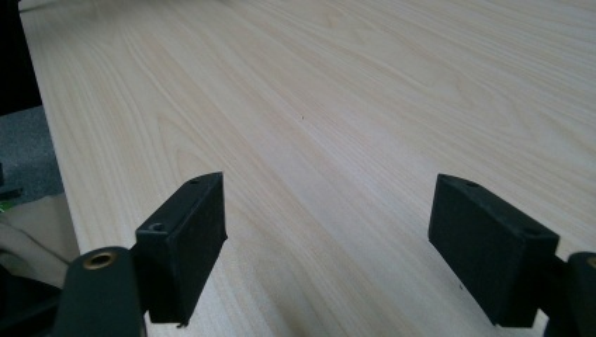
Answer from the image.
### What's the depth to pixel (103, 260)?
6.4 centimetres

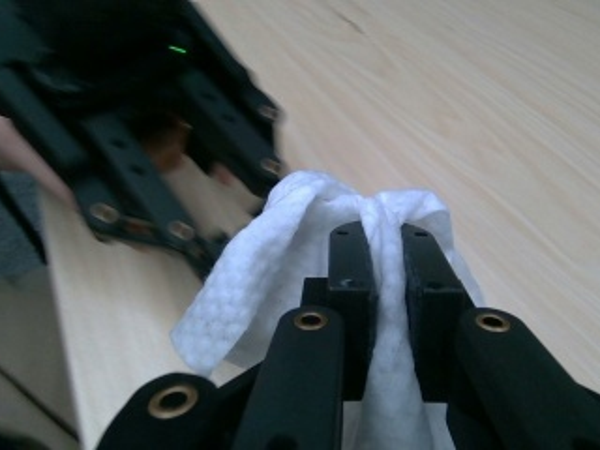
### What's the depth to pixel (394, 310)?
8.1 centimetres

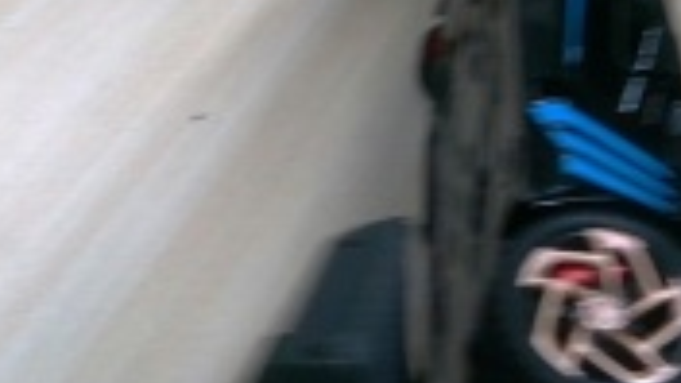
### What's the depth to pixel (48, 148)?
15.8 centimetres

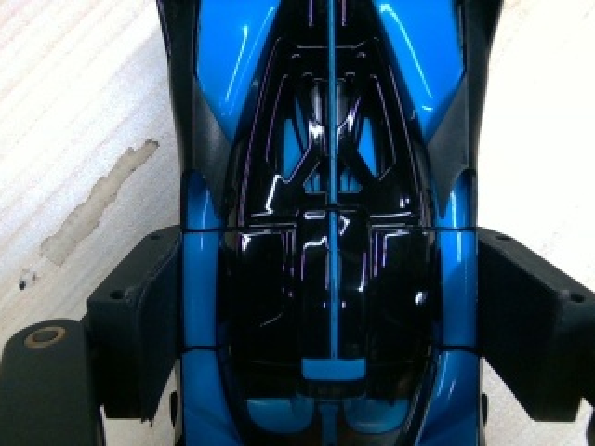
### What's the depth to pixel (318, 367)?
7.1 centimetres

